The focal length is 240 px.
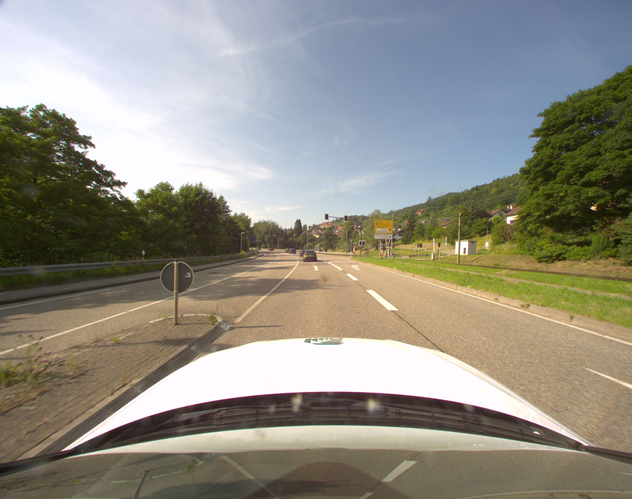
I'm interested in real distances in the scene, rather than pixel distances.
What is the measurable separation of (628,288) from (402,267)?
9215mm

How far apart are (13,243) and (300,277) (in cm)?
1460

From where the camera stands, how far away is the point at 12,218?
13654 mm

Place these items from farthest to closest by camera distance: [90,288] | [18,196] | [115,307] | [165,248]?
1. [165,248]
2. [18,196]
3. [90,288]
4. [115,307]

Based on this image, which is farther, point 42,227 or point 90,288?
point 42,227

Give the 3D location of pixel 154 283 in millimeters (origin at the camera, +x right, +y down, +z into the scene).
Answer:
(-8169, 1714, 11641)

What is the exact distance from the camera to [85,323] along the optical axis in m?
5.02

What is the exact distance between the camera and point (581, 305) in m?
5.21

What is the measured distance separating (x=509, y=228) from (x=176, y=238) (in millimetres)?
61648

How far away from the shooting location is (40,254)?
1377cm

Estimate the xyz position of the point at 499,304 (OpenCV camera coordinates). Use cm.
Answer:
(479, 149, 634)

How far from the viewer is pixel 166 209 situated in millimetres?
26261

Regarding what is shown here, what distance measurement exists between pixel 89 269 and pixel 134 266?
8.80ft

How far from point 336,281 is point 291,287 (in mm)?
2603

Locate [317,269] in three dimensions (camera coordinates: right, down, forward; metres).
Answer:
(-0.23, 1.60, 17.82)

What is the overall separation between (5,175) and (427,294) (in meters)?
19.1

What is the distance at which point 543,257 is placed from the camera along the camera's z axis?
26.4m

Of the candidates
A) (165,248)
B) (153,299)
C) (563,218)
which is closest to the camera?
(153,299)

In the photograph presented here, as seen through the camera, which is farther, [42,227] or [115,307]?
[42,227]

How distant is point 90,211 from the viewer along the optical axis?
16.6 meters

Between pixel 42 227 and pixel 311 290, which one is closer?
pixel 311 290

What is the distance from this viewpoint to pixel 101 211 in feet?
62.2

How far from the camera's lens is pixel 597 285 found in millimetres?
8662
